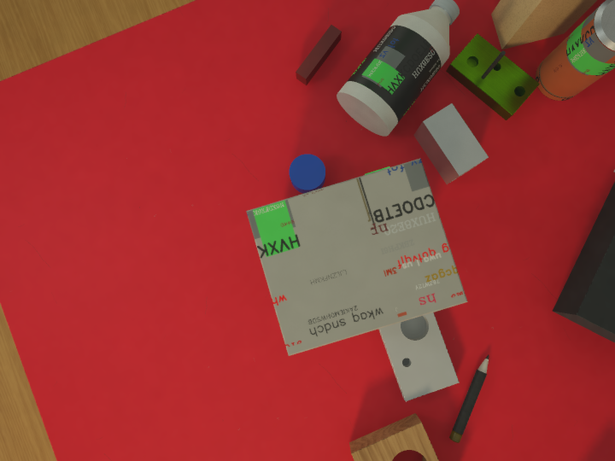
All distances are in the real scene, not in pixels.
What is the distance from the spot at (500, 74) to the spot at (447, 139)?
4.3 inches
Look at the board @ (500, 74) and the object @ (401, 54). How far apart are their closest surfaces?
0.3 inches
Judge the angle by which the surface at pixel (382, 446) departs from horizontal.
0 deg
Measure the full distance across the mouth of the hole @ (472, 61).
0.5 inches
